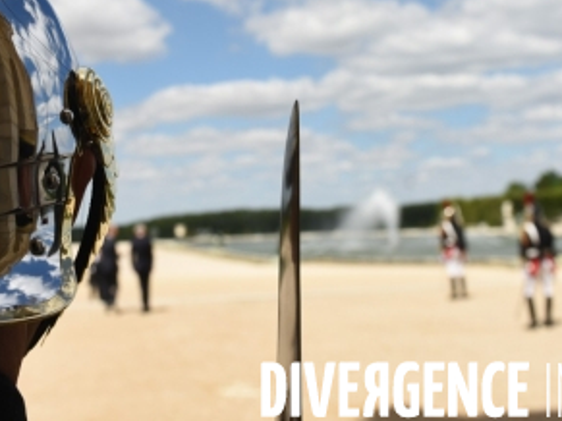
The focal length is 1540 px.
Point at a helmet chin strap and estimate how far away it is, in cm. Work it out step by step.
Location: (84, 244)
Endpoints: (29, 350), (105, 167)
Size in the image = √((105 - 29)² + (350 - 167)²) = 198 px
Physical size ≈ 14.1 cm
Distance = focal length · physical size / size in the image = 1540 · 14.1 / 198 = 109.7 cm
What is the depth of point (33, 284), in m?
0.96
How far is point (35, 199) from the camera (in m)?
0.97
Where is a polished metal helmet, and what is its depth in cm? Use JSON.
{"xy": [0, 124], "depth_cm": 94.2}
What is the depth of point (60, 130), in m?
1.00
